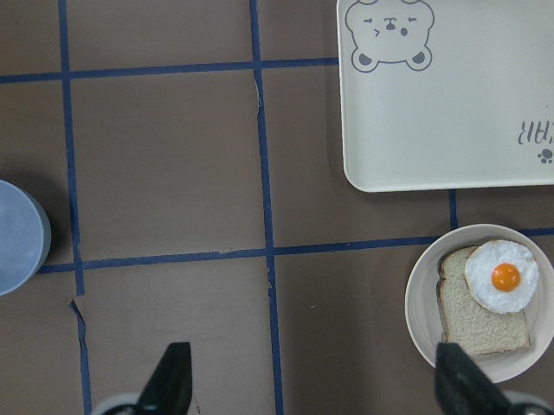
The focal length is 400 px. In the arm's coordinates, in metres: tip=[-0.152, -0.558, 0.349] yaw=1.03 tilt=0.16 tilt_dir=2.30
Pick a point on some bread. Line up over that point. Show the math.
Bread: at (483, 332)
Where the gripper would land: (278, 266)
Gap right in the image ≈ 0.254 m
Gap up in the image ≈ -0.088 m
Image right, in the arm's axes = (cos(yaw), sin(yaw)) = (cos(1.03), sin(1.03)) = (0.515, 0.857)
Image up, in the arm's axes = (-sin(yaw), cos(yaw)) = (-0.857, 0.515)
Move = gap right × image right + gap up × image up = 0.254 × (0.515, 0.857) + (-0.088) × (-0.857, 0.515) = (0.206, 0.172) m
Target = tip + move = (-0.152, -0.558) + (0.206, 0.172) = (0.054, -0.386) m
Length of the move = √(0.206² + 0.172²) = 0.268 m
Already lined up (within 0.02 m)? 0.268 ≥ 0.02, so no
